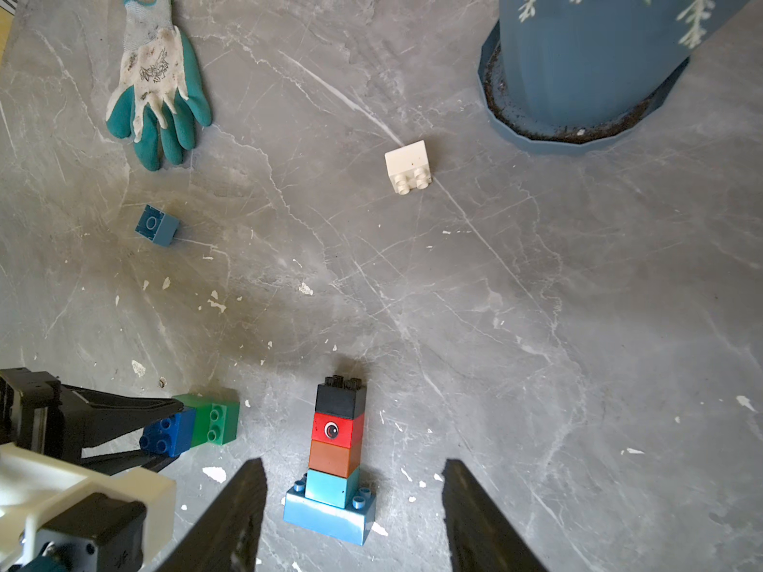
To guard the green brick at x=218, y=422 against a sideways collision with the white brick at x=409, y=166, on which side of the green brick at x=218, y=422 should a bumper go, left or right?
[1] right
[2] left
[1]
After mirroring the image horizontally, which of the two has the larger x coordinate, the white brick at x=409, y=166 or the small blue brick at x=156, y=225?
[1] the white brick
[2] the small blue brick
[2]
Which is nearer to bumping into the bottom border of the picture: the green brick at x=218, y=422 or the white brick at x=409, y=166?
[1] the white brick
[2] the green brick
[2]
